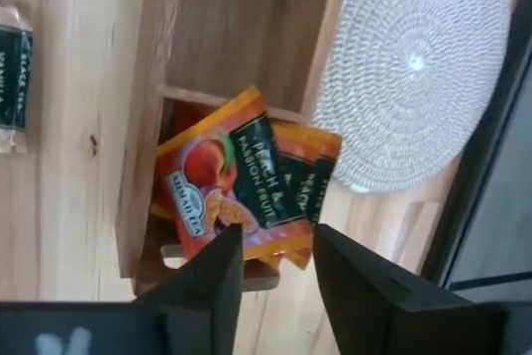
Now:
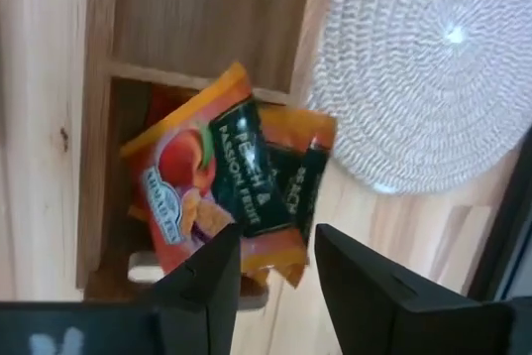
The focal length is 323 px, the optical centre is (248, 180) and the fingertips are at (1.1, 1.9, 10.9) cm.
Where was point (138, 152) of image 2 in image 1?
[164, 157]
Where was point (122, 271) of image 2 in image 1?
[159, 260]
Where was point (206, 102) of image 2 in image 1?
[225, 117]
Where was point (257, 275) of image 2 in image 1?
[271, 260]
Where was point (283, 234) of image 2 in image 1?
[295, 225]
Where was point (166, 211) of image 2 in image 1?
[191, 209]
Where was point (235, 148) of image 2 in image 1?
[253, 155]
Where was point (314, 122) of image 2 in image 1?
[323, 138]
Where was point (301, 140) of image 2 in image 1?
[311, 151]
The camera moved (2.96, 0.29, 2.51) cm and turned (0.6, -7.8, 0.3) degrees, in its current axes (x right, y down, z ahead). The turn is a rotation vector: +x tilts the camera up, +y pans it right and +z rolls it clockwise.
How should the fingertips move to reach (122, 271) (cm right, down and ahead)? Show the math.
In image 1: (159, 260)
Lens distortion: small
Corrected for the turn = (159, 260) rotated by (-0.6, 7.8, -0.3) degrees = (205, 262)
Parallax in x = 205 - 122 = 83 px
Pixels from centre = 205 - 248 = -43 px
Depth = (focal length * move right - pixels from centre * move ahead) / parallax = (323 * 2.96 - (-43) * 2.51) / 83 = (956.08 - (-107.93)) / 83 = 1064.01 / 83 = 12.8 cm
Right of the camera = (x - centre x) * depth / focal length = (122 - 248) * 12.8 / 323 = -5.0 cm
Down from the camera = (y - centre y) * depth / focal length = (271 - 180) * 12.8 / 323 = 3.6 cm
Offset = (right, down, depth) - fingertips = (-5.0, 3.6, 12.8) - (1.1, 1.9, 10.9) = (-6.1, 1.7, 1.9) cm
Between the fingers? no
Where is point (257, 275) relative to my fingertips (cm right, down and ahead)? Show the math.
In image 1: (271, 260)
Lens distortion: small
Corrected for the turn = (271, 260) rotated by (-0.6, 7.8, -0.3) degrees = (316, 265)
Parallax in x = 316 - 257 = 59 px
Pixels from centre = 316 - 248 = 68 px
Depth = (focal length * move right - pixels from centre * move ahead) / parallax = (323 * 2.96 - 68 * 2.51) / 59 = (956.08 - 170.68) / 59 = 785.4 / 59 = 13.3 cm
Right of the camera = (x - centre x) * depth / focal length = (257 - 248) * 13.3 / 323 = 0.4 cm
Down from the camera = (y - centre y) * depth / focal length = (275 - 180) * 13.3 / 323 = 3.9 cm
Offset = (right, down, depth) - fingertips = (0.4, 3.9, 13.3) - (1.1, 1.9, 10.9) = (-0.7, 2.0, 2.4) cm
Between the fingers? no
